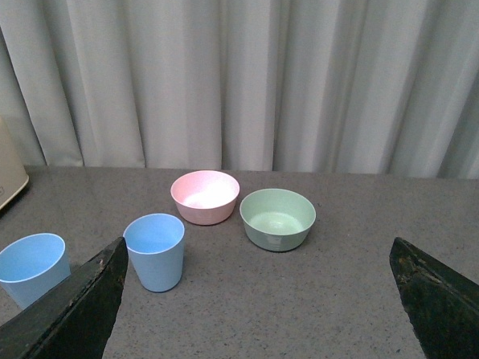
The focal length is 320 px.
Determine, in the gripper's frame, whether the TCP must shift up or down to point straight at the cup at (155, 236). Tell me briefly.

The gripper should go down.

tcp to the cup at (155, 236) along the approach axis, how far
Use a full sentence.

Measured along the approach axis, the fingertips are short of the cup at (155, 236) by 26.8 cm.

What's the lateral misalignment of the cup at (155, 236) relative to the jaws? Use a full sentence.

The left-right offset of the cup at (155, 236) with respect to the end effector is 10.8 cm left.

